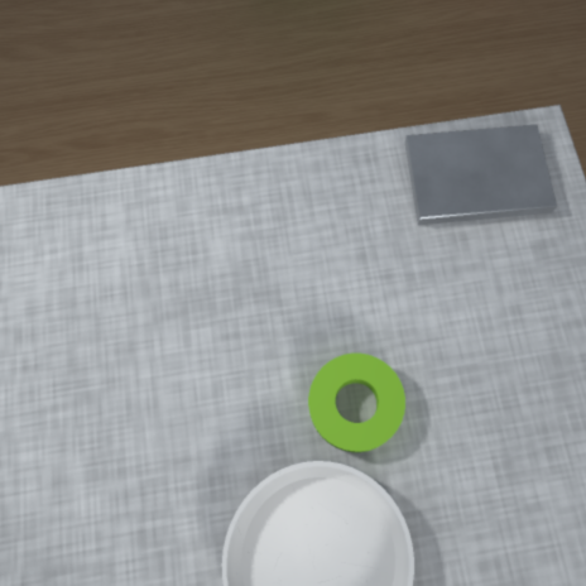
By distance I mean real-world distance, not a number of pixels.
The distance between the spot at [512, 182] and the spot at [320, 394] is 9.4 inches.
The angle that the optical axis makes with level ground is 72 degrees.
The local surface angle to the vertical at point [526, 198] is 90 degrees.
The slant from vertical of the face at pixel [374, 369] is 90 degrees.
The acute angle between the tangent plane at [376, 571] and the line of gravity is 90 degrees.
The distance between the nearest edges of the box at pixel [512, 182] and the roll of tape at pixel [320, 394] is 4.8 inches.
